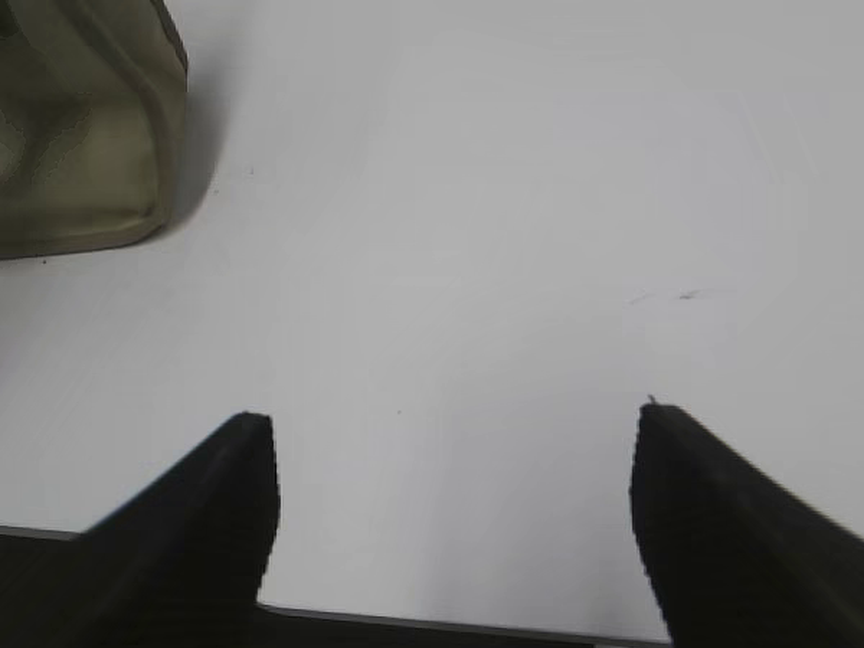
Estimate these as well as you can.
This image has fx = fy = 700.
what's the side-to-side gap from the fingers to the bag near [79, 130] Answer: left 7.2 inches
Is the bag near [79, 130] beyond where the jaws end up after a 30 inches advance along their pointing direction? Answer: no
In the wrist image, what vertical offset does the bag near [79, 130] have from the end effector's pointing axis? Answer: up 0.5 inches
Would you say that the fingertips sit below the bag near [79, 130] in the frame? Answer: yes
